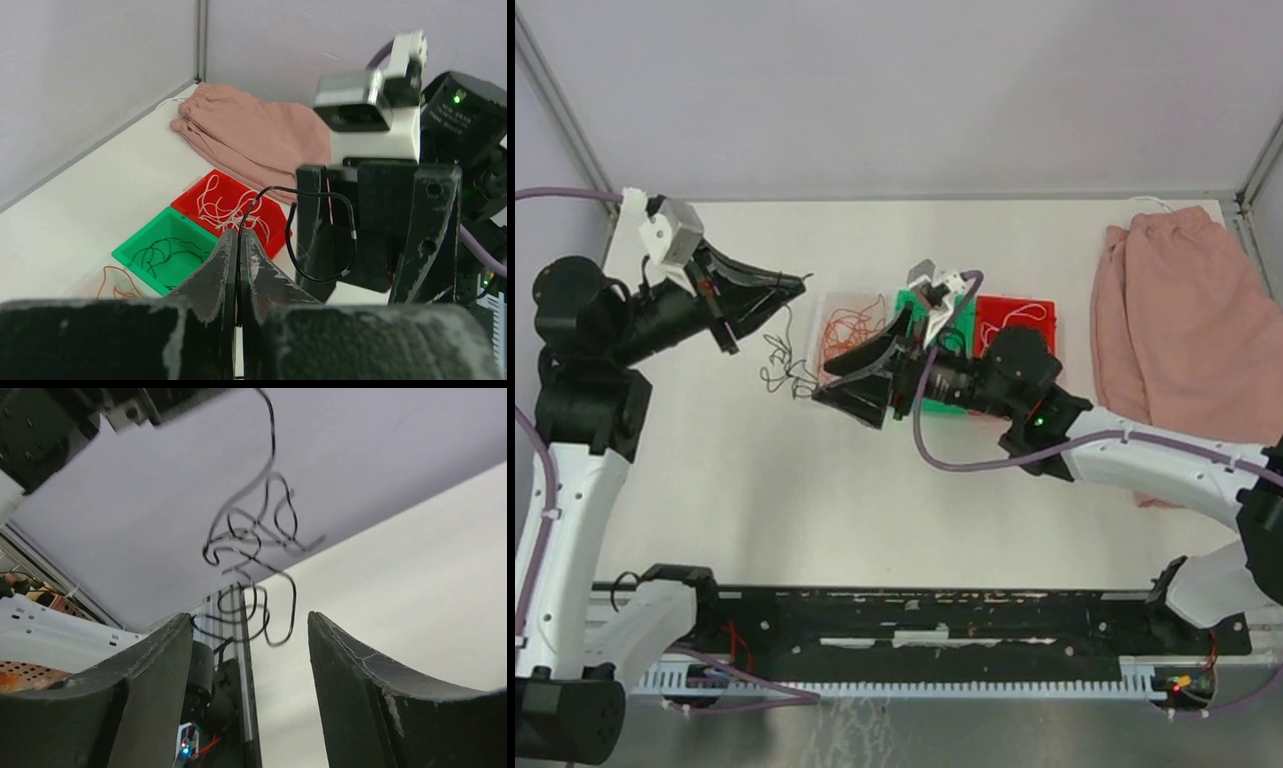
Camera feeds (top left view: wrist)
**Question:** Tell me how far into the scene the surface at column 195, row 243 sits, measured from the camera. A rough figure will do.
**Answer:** approx. 56 cm

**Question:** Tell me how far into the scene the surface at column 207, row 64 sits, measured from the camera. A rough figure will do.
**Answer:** approx. 101 cm

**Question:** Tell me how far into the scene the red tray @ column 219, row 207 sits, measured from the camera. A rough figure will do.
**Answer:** approx. 59 cm

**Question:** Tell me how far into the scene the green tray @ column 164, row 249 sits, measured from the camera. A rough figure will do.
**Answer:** approx. 57 cm

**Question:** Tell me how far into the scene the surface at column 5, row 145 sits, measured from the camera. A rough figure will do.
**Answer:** approx. 58 cm

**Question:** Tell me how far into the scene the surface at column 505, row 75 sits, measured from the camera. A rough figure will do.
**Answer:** approx. 69 cm

